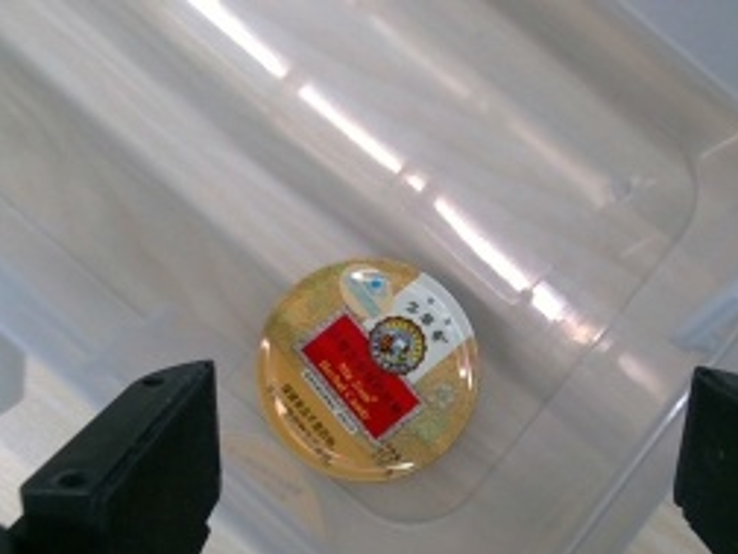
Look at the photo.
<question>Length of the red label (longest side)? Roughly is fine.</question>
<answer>close to 4cm</answer>
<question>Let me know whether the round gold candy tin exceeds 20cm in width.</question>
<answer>Nope.</answer>
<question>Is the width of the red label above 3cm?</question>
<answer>Nope.</answer>
